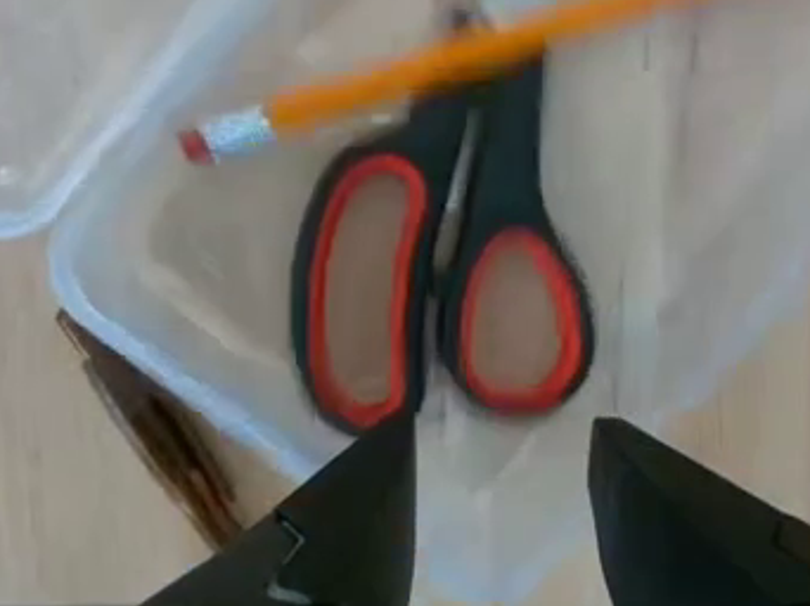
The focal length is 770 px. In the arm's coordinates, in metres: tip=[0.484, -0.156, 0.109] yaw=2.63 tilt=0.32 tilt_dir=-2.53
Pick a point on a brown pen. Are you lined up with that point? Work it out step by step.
Brown pen: at (157, 439)
Where the gripper would land: (428, 368)
Error right in the picture ≈ -0.069 m
Error up in the picture ≈ -0.017 m
Picture right, in the arm's axes = (cos(yaw), sin(yaw)) = (cos(2.63), sin(2.63)) = (-0.872, 0.490)
Picture up, in the arm's axes = (-sin(yaw), cos(yaw)) = (-0.490, -0.872)
Move = error right · picture right + error up · picture up = -0.069 · (-0.872, 0.490) + (-0.017) · (-0.490, -0.872) = (0.068, -0.019) m
New position = tip + move = (0.484, -0.156) + (0.068, -0.019) = (0.552, -0.175) m
Length of the move = √(0.068² + (-0.019)²) = 0.071 m
Lined up (within 0.02 m)? 0.071 ≥ 0.02, so no
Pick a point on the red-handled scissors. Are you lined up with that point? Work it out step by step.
Red-handled scissors: at (441, 287)
Where the gripper would land: (428, 368)
Error right in the picture ≈ 0.003 m
Error up in the picture ≈ 0.021 m
Picture right, in the arm's axes = (cos(yaw), sin(yaw)) = (cos(2.63), sin(2.63)) = (-0.872, 0.490)
Picture up, in the arm's axes = (-sin(yaw), cos(yaw)) = (-0.490, -0.872)
Move = error right · picture right + error up · picture up = 0.003 · (-0.872, 0.490) + 0.021 · (-0.490, -0.872) = (-0.013, -0.017) m
New position = tip + move = (0.484, -0.156) + (-0.013, -0.017) = (0.471, -0.173) m
Length of the move = √((-0.013)² + (-0.017)²) = 0.021 m
Lined up (within 0.02 m)? 0.021 ≥ 0.02, so no
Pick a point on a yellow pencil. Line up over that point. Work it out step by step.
Yellow pencil: at (548, 24)
Where the gripper would land: (428, 368)
Error right in the picture ≈ 0.029 m
Error up in the picture ≈ 0.085 m
Picture right, in the arm's axes = (cos(yaw), sin(yaw)) = (cos(2.63), sin(2.63)) = (-0.872, 0.490)
Picture up, in the arm's axes = (-sin(yaw), cos(yaw)) = (-0.490, -0.872)
Move = error right · picture right + error up · picture up = 0.029 · (-0.872, 0.490) + 0.085 · (-0.490, -0.872) = (-0.067, -0.060) m
New position = tip + move = (0.484, -0.156) + (-0.067, -0.060) = (0.417, -0.216) m
Length of the move = √((-0.067)² + (-0.060)²) = 0.090 m
Lined up before moving (within 0.02 m)? 0.090 ≥ 0.02, so no
